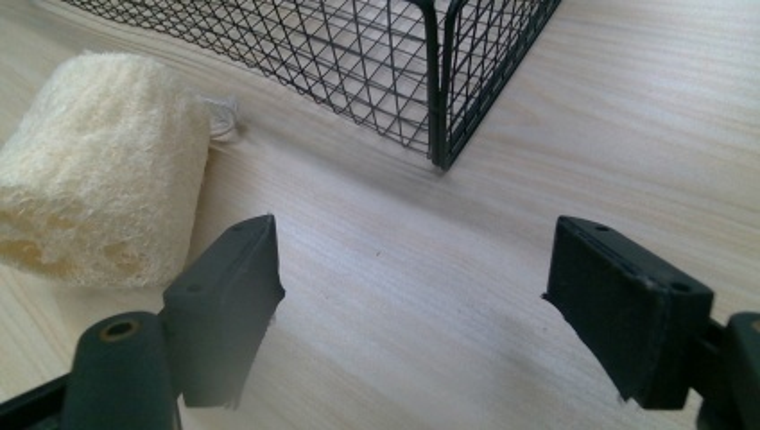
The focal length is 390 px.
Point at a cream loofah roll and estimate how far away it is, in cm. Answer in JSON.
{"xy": [104, 153], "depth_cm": 12.9}
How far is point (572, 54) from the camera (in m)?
0.192
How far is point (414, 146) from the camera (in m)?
0.178
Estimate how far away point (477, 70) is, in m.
0.195
